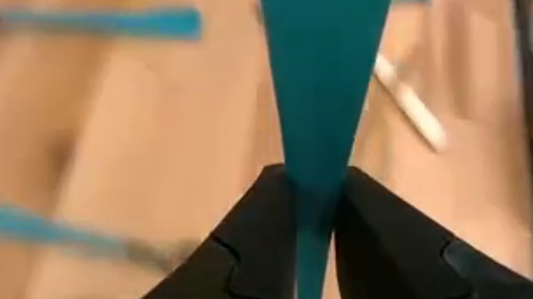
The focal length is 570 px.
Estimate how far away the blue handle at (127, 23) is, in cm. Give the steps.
Real span ≈ 10.5 cm
Edge pixels: (4, 23), (200, 23)
Apparent span = 200 - 4 = 196 px
Distance = focal length × real span / apparent span = 570 × 10.5 / 196 = 30.5 cm
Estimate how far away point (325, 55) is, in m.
0.082
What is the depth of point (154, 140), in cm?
29.0
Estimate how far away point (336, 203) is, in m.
0.097
